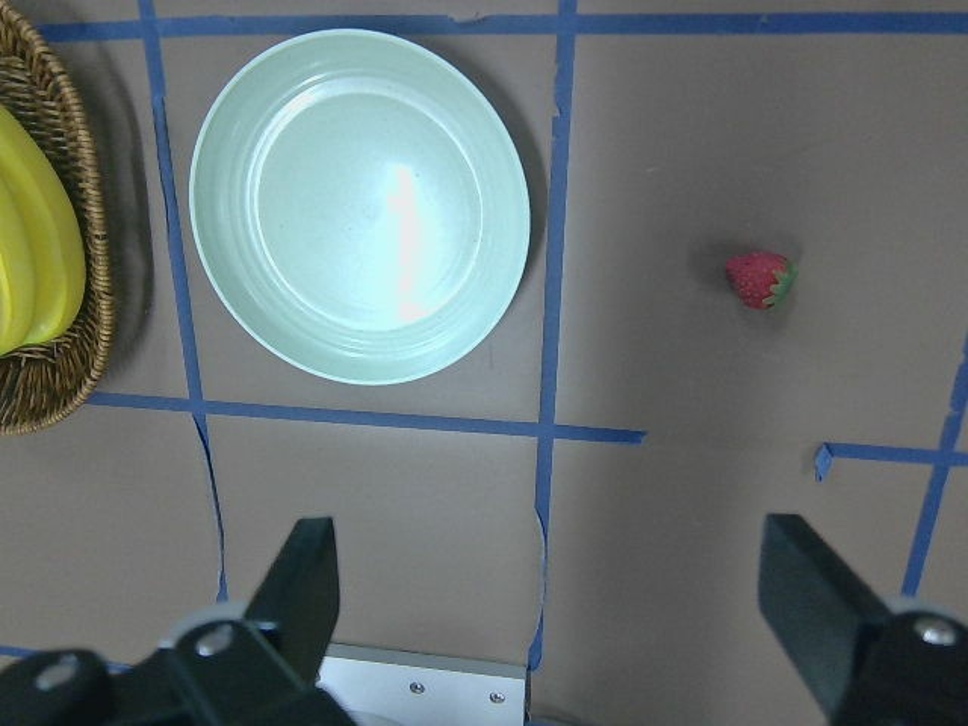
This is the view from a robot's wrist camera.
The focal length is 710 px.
Is the breadth of the plate seen at (360, 218) smaller than 4.8 inches?
Answer:
No
Need depth of the strawberry seen at (761, 276) from the camera. [inches] Spell it out.
Answer:
Fifteen inches
